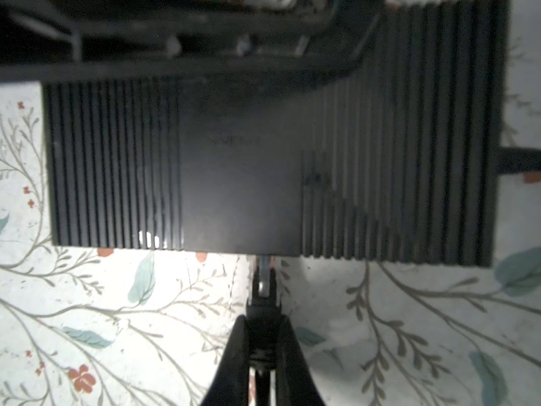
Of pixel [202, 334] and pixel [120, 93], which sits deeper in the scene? pixel [202, 334]
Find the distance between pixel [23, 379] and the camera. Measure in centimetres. 12.3
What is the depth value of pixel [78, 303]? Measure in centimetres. 11.3
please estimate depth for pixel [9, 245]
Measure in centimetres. 11.6
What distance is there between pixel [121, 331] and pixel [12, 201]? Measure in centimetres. 8.5
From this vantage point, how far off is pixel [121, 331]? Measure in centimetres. 11.1
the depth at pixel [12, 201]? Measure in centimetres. 11.3
